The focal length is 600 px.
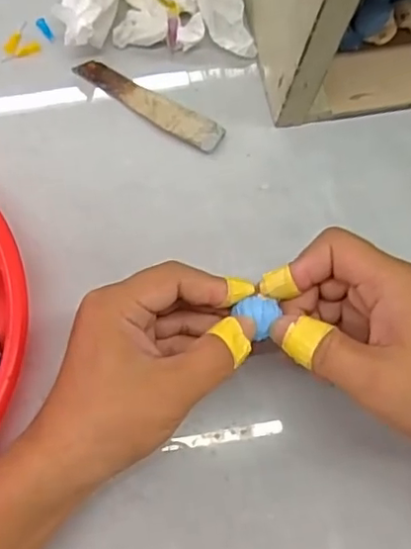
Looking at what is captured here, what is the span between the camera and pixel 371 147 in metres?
0.435

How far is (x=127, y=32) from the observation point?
1.438 feet

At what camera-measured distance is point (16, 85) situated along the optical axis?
0.434 meters

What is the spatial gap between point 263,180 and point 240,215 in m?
0.031

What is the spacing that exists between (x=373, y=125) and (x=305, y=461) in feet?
0.786

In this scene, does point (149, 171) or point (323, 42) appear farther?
point (149, 171)

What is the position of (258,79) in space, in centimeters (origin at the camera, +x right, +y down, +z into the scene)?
(3.8, -14.3, 45.3)

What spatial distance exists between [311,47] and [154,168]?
12.7 cm

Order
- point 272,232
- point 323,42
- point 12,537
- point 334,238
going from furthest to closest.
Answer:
point 272,232
point 323,42
point 334,238
point 12,537

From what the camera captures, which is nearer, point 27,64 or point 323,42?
point 323,42

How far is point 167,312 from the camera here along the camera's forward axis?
336 mm

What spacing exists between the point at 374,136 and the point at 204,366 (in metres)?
0.233

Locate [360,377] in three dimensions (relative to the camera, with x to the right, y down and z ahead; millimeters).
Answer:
(74, 50, 295)

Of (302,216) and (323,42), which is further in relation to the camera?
(302,216)

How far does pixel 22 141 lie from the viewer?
1.365ft

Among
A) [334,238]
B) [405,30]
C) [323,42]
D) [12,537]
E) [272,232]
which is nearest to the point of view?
[12,537]

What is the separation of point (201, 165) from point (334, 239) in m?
0.138

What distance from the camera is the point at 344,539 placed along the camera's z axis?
355 mm

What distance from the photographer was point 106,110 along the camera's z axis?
426 mm

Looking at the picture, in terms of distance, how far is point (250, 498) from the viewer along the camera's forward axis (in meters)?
0.356

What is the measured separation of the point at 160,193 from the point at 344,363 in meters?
0.182

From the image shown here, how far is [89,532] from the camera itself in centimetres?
34.2

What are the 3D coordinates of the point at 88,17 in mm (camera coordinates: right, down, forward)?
(-80, -174, 410)
